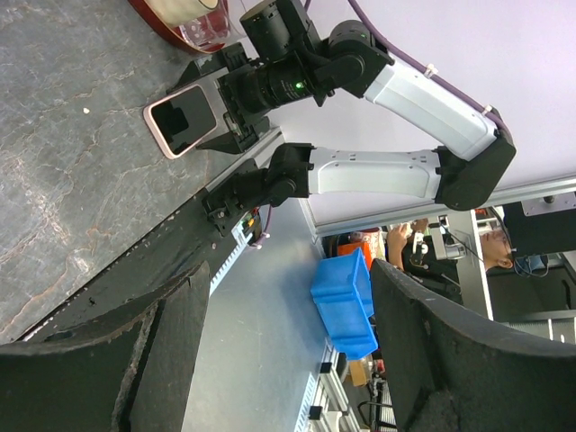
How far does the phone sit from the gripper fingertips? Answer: Estimated at 16.7 in.
